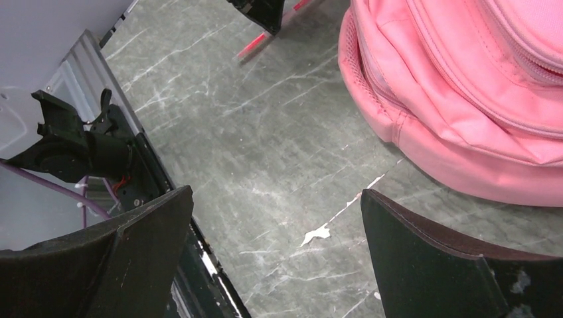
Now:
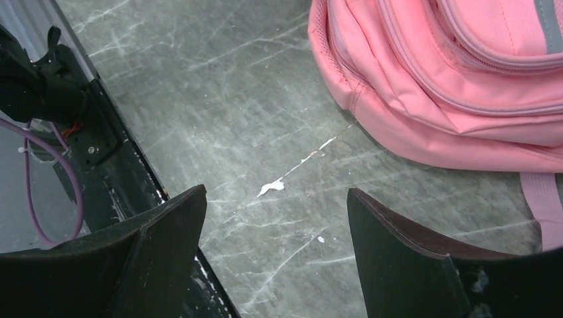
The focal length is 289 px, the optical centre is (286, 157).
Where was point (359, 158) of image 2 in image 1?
[414, 198]
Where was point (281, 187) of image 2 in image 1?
[326, 234]
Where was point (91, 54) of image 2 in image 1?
[136, 110]
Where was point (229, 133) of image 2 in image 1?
[267, 177]
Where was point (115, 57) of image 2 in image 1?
[156, 111]
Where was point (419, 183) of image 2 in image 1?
[495, 224]
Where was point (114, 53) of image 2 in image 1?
[156, 107]
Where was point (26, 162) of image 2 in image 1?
[83, 216]
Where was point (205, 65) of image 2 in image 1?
[239, 109]
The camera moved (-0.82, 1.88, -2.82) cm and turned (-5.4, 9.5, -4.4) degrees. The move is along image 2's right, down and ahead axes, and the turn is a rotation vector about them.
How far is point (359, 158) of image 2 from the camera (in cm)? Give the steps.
Same point in image 1: (414, 198)
Lens distortion: small
Corrected for the turn = (414, 198) rotated by (5.4, -9.5, 4.4) degrees = (357, 176)
Shift in y = 176 - 158 = 18 px
Pixels from centre = 176 - 157 = 19 px
Depth = (focal length * move down - pixels from centre * move ahead) / shift = (289 * 1.88 - 19 * (-2.82)) / 18 = (543.32 - (-53.58)) / 18 = 596.9 / 18 = 33.2 cm
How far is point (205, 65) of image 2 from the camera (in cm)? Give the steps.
Same point in image 1: (239, 109)
Lens distortion: small
Corrected for the turn = (239, 109) rotated by (5.4, -9.5, 4.4) degrees = (192, 72)
Shift in x = 192 - 205 = -13 px
Pixels from centre = 192 - 286 = -94 px
Depth = (focal length * move right - pixels from centre * move ahead) / shift = (289 * (-0.82) - (-94) * (-2.82)) / (-13) = (-236.98 - 265.08) / (-13) = -502.06 / (-13) = 38.6 cm
